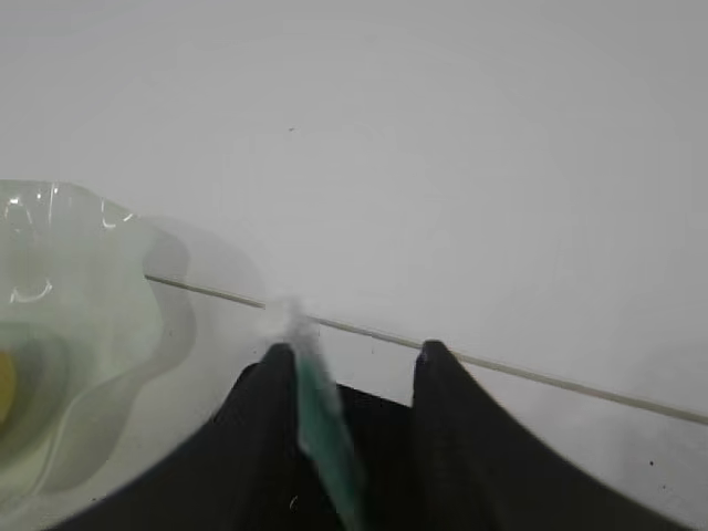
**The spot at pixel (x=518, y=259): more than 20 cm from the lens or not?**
Yes

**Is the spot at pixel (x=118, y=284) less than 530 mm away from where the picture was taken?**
Yes

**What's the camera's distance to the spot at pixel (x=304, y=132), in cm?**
43.1 cm

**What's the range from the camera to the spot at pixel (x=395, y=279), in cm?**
31.5 cm

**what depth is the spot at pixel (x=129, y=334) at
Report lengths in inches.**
10.6 in

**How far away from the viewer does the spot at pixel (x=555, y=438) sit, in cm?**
24.0 cm

